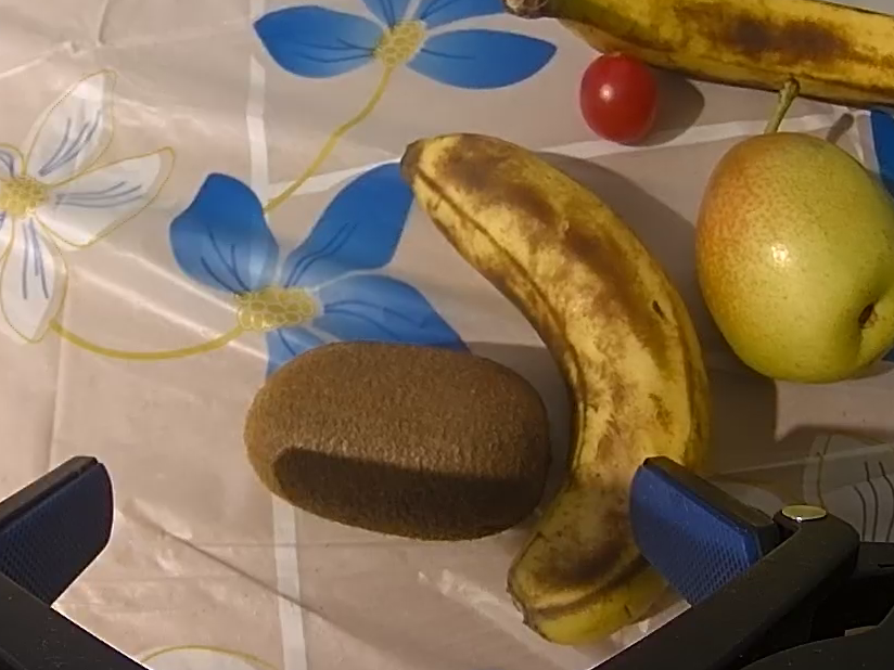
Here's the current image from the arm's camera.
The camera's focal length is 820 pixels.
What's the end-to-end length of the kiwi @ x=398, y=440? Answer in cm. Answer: 7.1
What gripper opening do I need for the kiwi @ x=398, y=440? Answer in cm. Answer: 4.3
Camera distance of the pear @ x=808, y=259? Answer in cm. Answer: 16.2
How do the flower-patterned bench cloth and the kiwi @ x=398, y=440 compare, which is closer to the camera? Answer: kiwi
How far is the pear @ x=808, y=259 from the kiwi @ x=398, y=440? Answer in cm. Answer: 10.0
